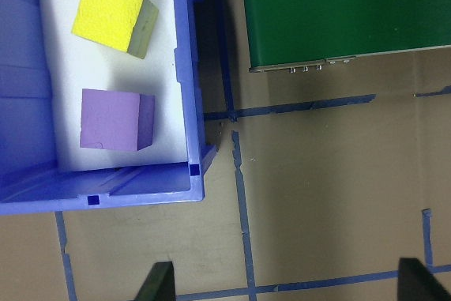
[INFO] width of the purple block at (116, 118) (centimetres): 7.6
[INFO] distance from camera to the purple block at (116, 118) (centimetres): 37.3
